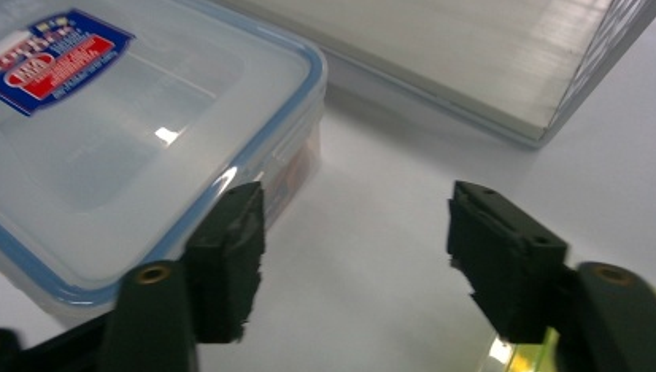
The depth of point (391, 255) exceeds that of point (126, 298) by 10.6 centimeters.
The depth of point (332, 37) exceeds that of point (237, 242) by 15.0 centimeters.
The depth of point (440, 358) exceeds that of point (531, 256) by 7.5 centimeters.
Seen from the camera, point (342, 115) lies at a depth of 21.0 centimeters.
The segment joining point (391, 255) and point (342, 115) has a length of 9.0 centimeters.
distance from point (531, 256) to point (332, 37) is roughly 19.4 centimeters
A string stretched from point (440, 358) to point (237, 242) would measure 11.4 centimeters.
